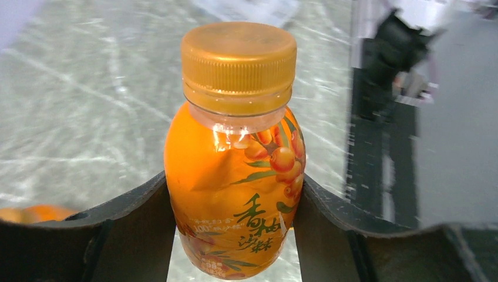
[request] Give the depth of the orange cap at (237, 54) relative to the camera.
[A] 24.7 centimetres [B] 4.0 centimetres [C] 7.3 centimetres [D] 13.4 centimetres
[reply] [C] 7.3 centimetres
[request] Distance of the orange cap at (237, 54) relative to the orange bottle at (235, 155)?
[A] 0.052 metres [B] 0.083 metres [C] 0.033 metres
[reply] [C] 0.033 metres
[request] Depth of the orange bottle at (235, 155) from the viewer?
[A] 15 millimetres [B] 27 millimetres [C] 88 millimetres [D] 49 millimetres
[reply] [C] 88 millimetres
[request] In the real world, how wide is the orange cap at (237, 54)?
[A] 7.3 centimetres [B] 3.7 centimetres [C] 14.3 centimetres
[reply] [B] 3.7 centimetres
